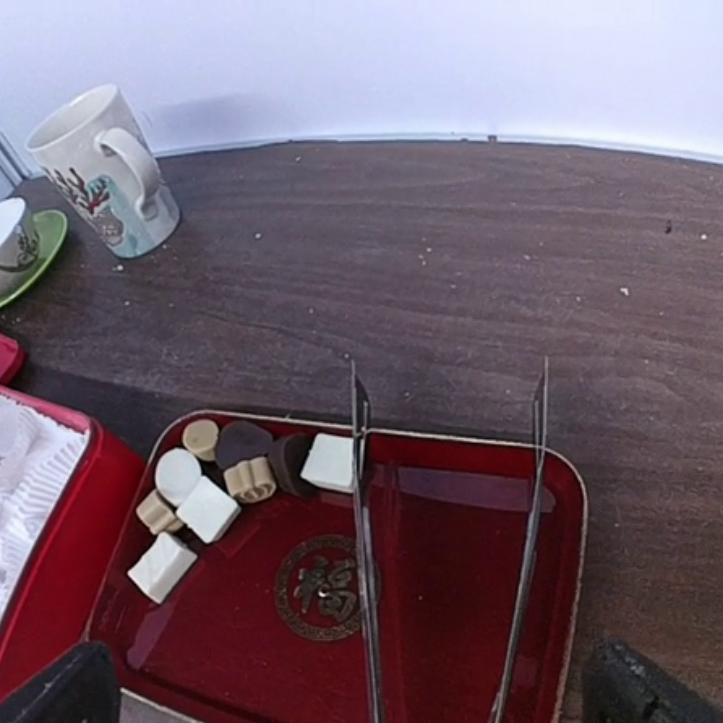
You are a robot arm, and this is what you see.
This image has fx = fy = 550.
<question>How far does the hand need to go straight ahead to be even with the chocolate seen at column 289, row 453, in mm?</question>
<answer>180 mm.</answer>
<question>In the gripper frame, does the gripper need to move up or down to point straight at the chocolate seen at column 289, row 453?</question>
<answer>Down.</answer>
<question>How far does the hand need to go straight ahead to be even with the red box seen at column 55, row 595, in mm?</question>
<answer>129 mm.</answer>
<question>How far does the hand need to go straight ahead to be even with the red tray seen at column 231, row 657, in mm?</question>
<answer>114 mm.</answer>
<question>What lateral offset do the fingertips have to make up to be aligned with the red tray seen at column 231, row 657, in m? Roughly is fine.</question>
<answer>Left: 0.06 m.</answer>
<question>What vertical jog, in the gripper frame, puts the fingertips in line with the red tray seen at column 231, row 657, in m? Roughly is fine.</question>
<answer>Down: 0.14 m.</answer>
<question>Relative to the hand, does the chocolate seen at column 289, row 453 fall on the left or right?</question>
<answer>Left.</answer>
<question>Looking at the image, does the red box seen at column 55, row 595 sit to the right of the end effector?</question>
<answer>Nope.</answer>
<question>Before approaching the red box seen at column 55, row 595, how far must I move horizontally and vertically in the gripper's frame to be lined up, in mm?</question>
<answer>Left: 157 mm, then down: 123 mm.</answer>
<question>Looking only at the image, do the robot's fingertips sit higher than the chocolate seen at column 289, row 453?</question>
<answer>Nope.</answer>
